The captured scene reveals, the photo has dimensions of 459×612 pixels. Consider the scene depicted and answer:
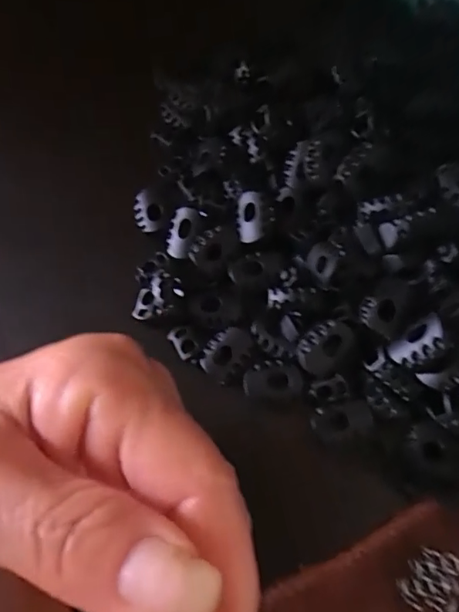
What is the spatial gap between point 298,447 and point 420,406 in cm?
4.9

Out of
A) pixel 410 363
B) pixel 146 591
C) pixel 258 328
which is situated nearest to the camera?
pixel 146 591

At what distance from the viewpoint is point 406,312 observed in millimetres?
180

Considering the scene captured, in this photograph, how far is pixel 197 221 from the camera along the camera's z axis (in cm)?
21.1

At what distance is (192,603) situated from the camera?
0.105m

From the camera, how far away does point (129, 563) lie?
108 mm

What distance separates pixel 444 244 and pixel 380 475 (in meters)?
0.086

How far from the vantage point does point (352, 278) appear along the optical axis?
182 millimetres

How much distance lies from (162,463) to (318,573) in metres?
0.084

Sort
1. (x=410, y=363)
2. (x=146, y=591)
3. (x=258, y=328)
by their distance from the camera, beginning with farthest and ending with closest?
(x=258, y=328)
(x=410, y=363)
(x=146, y=591)

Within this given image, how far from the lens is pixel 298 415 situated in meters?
0.196

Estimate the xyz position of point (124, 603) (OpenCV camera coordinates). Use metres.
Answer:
(-0.021, 0.059, 0.107)

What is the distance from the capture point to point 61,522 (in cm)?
11.0

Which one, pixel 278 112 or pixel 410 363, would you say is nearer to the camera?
pixel 410 363

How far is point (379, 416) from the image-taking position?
0.186 meters

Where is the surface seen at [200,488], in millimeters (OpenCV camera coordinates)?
(-7, 43, 124)

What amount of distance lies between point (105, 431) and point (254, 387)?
78 mm

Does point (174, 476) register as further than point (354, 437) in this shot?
No

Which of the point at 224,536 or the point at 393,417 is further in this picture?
the point at 393,417

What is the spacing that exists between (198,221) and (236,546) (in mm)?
127

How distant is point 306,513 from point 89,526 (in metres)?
0.123

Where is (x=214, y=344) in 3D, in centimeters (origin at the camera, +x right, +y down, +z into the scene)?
(-0.6, 1.5, 19.8)

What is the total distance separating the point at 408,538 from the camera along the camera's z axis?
0.176 m
